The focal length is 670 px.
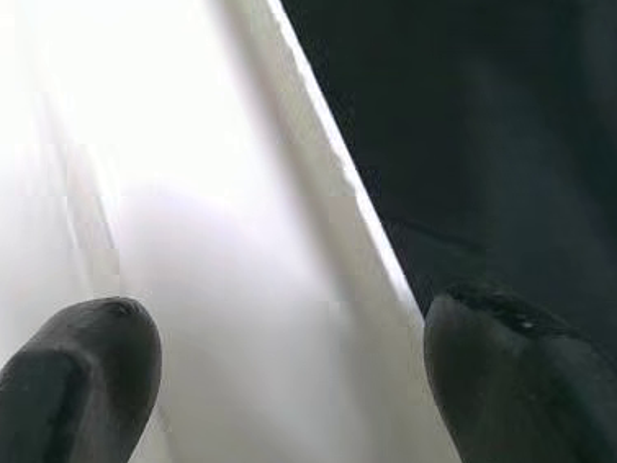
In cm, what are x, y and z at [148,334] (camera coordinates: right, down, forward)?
(-2.4, 1.6, 9.9)

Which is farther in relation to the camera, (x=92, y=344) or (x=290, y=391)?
(x=290, y=391)

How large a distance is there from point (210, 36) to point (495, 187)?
87 mm

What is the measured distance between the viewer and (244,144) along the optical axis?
6.86 inches

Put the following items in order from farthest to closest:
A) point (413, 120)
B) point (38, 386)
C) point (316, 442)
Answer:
point (413, 120)
point (316, 442)
point (38, 386)

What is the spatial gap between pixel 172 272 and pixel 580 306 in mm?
94

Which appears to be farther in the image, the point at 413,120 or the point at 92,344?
the point at 413,120

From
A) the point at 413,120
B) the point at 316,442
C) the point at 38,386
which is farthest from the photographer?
the point at 413,120

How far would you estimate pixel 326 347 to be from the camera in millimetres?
148

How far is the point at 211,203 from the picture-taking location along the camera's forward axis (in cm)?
16.7

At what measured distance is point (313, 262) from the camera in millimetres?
159

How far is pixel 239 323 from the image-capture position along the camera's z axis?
15.2 centimetres

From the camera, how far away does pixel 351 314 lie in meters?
0.152

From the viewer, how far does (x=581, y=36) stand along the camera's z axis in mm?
190

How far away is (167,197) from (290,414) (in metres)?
0.064

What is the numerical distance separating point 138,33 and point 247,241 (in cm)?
7.3

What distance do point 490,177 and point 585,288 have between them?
0.034 metres

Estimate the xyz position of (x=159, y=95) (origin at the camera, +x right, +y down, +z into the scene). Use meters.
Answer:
(-0.041, -0.037, 0.181)

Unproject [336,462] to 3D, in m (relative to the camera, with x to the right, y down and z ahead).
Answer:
(0.006, 0.047, 0.135)

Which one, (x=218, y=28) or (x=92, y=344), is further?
(x=218, y=28)

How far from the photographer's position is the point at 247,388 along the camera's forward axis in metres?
0.143

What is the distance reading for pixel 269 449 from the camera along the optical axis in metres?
0.136

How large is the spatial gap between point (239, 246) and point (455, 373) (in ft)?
0.261
